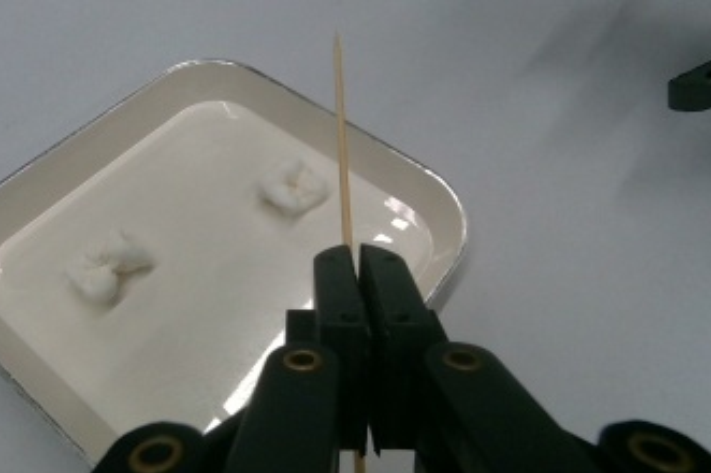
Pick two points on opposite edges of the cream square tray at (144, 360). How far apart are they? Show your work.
True span: about 15.0 cm
Edge pixels: (19, 389), (311, 104)
Span in the image = sqrt((311 - 19)^2 + (389 - 104)^2) = 408 px
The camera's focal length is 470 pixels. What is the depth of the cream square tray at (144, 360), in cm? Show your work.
Depth = focal length * true span / span in the image = 470 * 15.0 / 408 = 17.3 cm
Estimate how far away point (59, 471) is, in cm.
14.2
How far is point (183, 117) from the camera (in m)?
0.215
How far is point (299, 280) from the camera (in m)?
0.175
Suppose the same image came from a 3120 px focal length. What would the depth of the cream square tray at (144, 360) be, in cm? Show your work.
Depth = focal length * true span / span in the image = 3120 * 15.0 / 408 = 114.7 cm
